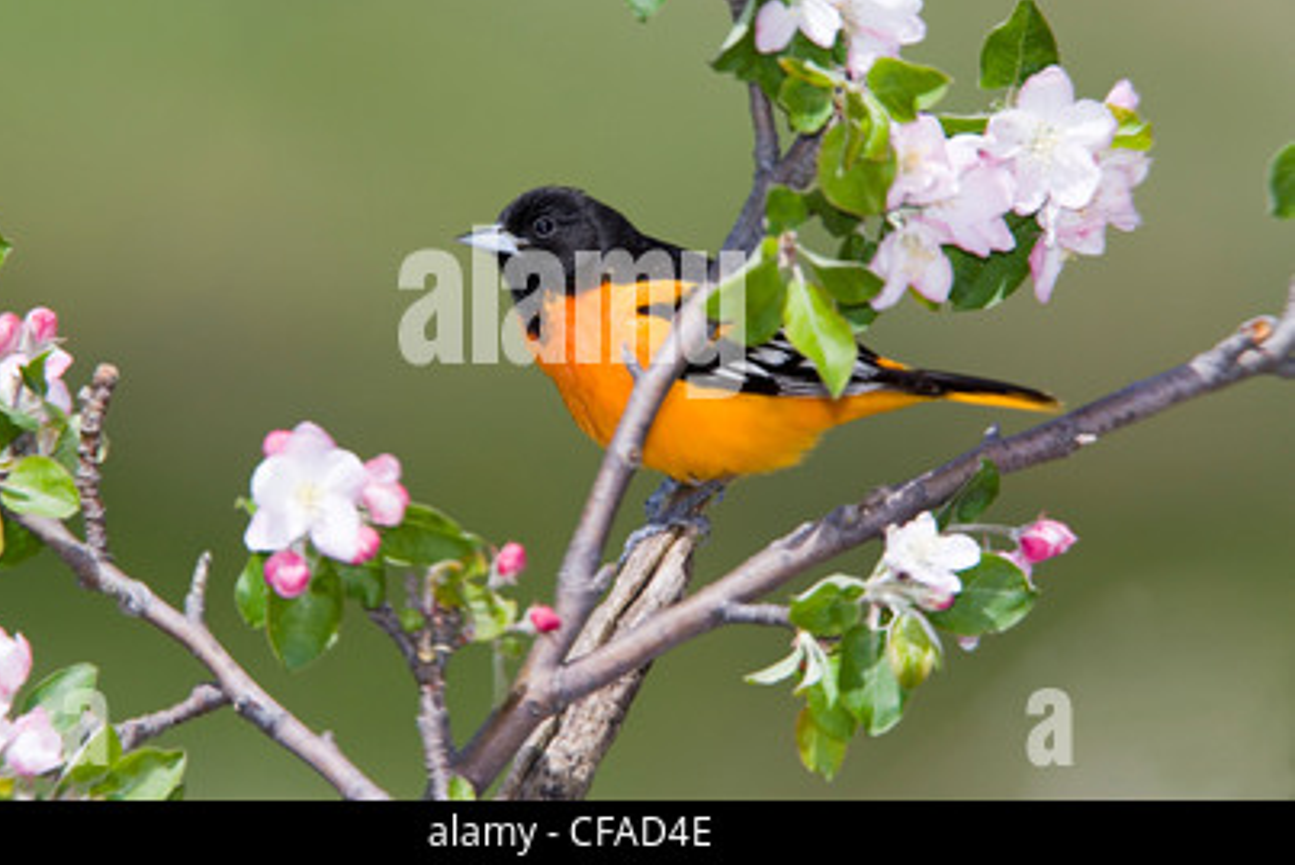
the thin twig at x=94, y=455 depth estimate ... 597 mm
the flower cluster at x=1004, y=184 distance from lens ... 588 mm
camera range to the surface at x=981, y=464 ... 603 mm
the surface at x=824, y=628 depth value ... 573 mm
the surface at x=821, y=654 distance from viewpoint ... 578 mm
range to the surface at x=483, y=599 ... 571 mm
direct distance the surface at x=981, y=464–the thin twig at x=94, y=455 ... 232 mm
